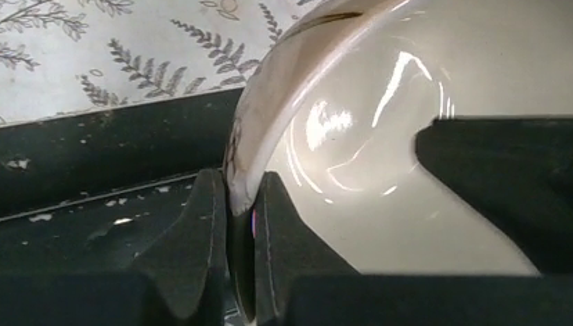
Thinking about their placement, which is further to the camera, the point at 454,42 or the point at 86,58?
the point at 86,58

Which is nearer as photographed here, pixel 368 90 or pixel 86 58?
pixel 368 90

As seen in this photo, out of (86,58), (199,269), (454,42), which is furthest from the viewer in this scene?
(86,58)

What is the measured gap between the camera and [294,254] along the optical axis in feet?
0.301

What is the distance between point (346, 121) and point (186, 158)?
104 mm

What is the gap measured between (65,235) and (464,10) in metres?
0.175

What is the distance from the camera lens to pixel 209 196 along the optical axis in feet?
0.396

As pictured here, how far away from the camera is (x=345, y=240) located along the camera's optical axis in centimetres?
18.6

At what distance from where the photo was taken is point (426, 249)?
187mm

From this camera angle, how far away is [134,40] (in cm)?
25.0

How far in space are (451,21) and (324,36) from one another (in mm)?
55

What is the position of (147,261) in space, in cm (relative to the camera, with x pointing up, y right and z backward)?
(-1.4, -2.1, -8.9)

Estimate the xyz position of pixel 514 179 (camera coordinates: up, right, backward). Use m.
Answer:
(-0.003, 0.045, -0.120)

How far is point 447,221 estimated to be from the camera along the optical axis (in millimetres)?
190

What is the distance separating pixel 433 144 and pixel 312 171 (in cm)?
5.3

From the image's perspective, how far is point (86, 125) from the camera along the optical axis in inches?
9.66

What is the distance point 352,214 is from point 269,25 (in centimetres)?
12.1

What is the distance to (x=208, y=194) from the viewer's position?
0.122 metres

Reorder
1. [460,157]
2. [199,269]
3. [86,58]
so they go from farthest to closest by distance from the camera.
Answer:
[86,58], [460,157], [199,269]

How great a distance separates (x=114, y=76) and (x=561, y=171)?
18.8 centimetres

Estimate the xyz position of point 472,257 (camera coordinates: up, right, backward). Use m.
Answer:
(-0.028, 0.056, -0.186)

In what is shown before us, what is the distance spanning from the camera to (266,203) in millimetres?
117
